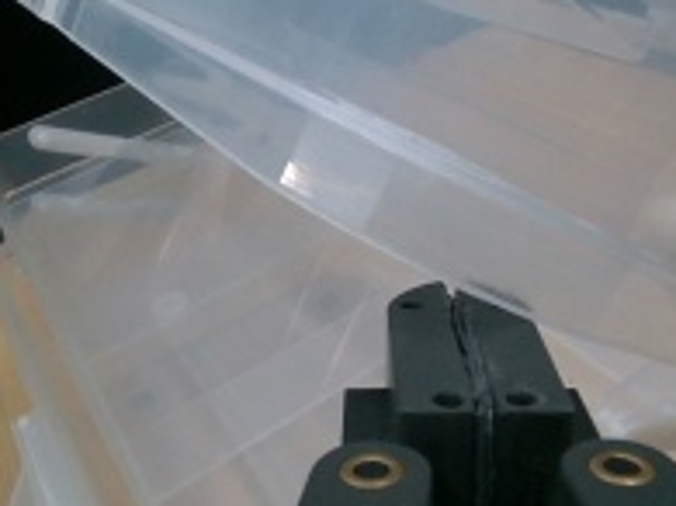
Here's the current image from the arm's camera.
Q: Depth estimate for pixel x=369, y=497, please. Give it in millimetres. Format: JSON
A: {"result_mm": 65}
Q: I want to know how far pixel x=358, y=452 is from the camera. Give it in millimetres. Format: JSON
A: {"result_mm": 71}
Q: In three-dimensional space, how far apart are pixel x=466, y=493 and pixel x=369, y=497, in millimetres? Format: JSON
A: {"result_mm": 17}
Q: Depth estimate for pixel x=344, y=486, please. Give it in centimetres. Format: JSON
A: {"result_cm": 6.7}
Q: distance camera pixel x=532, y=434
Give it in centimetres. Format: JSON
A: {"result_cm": 7.7}
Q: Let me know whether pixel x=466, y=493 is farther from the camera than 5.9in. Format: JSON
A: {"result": false}
